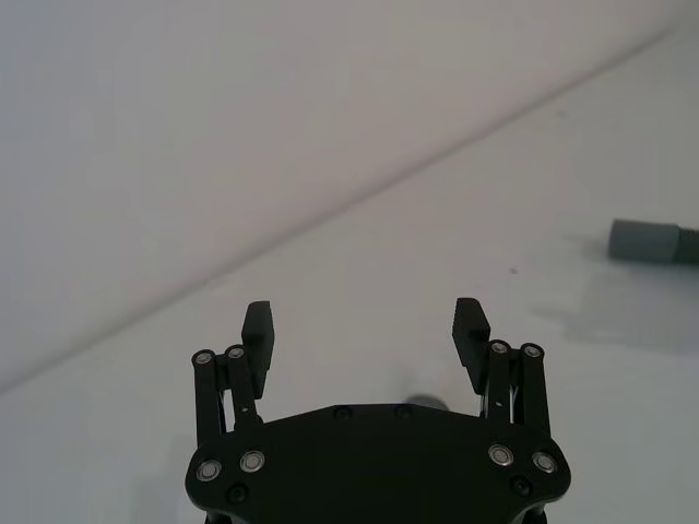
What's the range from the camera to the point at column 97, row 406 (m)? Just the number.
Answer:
0.330
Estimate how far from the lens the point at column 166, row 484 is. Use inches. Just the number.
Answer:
10.8
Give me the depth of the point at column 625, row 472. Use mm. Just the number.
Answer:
225
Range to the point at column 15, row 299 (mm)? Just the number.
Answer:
348
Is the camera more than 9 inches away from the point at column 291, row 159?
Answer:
Yep
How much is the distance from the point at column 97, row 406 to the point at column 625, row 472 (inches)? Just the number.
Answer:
14.1
